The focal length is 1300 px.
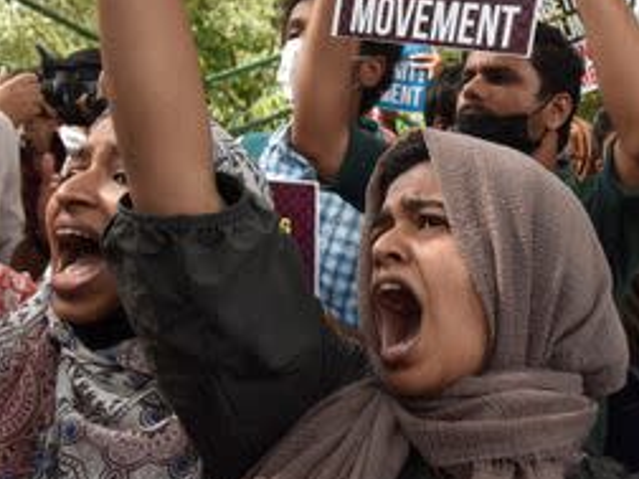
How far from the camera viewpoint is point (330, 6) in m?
2.55

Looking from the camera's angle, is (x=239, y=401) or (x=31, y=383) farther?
(x=31, y=383)

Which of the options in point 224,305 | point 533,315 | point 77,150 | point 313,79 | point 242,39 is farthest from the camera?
point 242,39

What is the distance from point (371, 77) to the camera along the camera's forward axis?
332 cm

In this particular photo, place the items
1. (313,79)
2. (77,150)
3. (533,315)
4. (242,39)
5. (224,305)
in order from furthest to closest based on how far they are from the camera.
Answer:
(242,39), (313,79), (77,150), (533,315), (224,305)

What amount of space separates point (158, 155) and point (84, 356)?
1.62ft

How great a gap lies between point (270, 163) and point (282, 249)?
206cm

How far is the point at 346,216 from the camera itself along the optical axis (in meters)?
3.13

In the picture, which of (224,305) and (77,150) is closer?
(224,305)

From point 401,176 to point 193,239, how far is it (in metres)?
0.44

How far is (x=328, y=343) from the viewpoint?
62.9 inches

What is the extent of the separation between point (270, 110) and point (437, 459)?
7.56 m

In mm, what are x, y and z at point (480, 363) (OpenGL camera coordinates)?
(188, -144, -1564)

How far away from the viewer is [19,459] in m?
1.69

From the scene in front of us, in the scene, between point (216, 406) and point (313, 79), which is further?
point (313, 79)

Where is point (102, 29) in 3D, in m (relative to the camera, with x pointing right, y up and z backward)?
(-0.22, 0.21, -1.27)

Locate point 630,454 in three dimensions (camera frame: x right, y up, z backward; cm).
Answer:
(90, -62, -393)

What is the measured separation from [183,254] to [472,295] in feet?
1.34

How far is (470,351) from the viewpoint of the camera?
60.9 inches

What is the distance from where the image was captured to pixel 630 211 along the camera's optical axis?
2520mm

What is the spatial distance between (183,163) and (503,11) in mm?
1273

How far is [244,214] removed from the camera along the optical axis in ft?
4.38

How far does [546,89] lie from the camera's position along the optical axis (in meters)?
3.14
